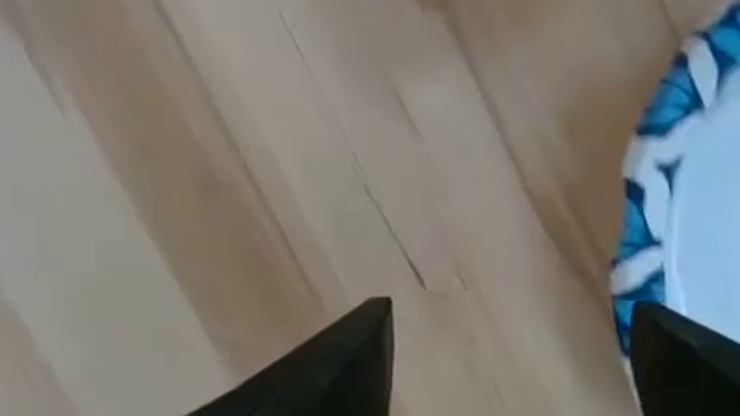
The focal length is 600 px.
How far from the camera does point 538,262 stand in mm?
214

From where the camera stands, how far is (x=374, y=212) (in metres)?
0.212

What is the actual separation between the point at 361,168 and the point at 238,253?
0.050 meters

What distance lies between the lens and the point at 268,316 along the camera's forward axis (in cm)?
21.1

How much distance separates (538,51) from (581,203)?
0.058 meters

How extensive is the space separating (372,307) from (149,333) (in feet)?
0.429

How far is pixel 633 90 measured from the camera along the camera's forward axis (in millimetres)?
215

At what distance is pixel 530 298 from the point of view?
0.215m

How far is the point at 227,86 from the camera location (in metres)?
0.209

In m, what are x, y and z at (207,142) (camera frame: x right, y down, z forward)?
(-0.052, -0.021, 0.209)

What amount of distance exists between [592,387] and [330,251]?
0.110m

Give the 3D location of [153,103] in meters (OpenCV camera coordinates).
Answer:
(-0.069, -0.034, 0.208)

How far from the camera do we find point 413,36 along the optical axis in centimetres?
21.1

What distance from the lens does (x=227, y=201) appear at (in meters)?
0.210

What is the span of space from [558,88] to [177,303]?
15.1cm

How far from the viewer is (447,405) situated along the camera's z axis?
21.4 cm

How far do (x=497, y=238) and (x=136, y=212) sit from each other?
121 mm

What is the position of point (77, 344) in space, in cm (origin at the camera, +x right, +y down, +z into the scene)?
(-9.2, 4.4, 20.8)
